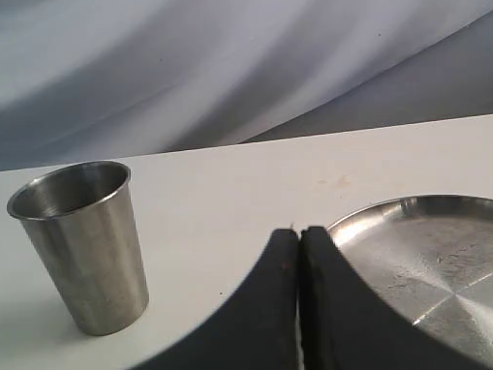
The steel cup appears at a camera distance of 32.6 cm.
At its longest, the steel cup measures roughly 13.5 cm.
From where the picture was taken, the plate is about 38.3 cm away.
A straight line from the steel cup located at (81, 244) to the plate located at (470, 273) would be 29.2 cm long.
